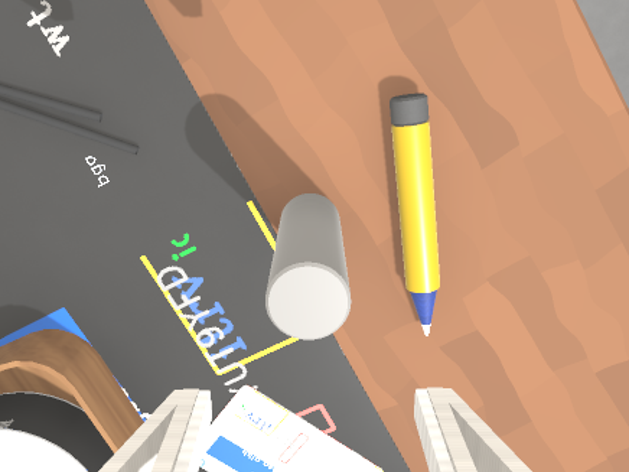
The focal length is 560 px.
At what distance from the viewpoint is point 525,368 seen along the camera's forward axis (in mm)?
264

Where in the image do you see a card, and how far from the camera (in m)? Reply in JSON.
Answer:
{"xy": [282, 453], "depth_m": 0.277}

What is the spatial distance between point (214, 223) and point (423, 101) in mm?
99

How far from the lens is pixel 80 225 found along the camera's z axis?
0.239 meters

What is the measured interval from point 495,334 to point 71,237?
0.195 m

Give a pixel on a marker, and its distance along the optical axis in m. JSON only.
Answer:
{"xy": [416, 201], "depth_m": 0.223}

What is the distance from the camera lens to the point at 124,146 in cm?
22.4

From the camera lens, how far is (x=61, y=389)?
262 mm

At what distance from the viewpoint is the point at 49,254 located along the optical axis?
0.243 m

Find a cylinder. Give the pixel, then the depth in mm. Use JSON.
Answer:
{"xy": [309, 270], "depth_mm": 161}

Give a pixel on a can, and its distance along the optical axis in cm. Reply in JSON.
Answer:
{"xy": [15, 452], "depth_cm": 23.2}

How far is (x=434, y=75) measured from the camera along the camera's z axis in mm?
221

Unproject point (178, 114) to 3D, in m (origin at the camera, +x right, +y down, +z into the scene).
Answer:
(-0.055, -0.049, 0.224)

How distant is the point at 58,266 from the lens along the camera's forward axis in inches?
9.66

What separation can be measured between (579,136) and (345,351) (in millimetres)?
136

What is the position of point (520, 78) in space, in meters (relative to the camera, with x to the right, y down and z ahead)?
(0.081, -0.062, 0.222)

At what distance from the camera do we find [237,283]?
0.248m

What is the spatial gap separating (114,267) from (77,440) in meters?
0.079
